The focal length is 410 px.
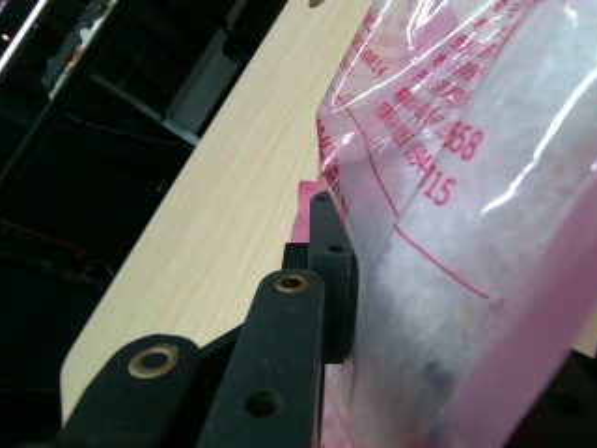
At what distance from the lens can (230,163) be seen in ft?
1.383

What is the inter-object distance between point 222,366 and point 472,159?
0.175ft

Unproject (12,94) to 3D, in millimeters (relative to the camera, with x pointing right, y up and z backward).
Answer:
(-923, 420, -1374)

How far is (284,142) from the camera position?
361mm

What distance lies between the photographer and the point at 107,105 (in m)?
1.525

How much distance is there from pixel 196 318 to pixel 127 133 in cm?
141.9

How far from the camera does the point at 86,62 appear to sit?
1066 millimetres

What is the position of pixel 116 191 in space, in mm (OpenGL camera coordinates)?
(-684, 124, -1582)

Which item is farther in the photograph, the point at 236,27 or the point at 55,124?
the point at 236,27

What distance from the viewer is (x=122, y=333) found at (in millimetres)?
428

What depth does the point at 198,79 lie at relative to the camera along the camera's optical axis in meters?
1.500

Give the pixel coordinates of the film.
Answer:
(459,215)

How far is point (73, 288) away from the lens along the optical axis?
4.581 ft

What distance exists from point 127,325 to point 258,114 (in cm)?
25.6

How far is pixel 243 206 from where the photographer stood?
0.363 metres

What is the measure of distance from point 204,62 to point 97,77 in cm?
36.0

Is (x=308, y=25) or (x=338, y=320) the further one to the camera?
(x=308, y=25)

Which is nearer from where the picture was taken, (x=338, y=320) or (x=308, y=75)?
(x=338, y=320)
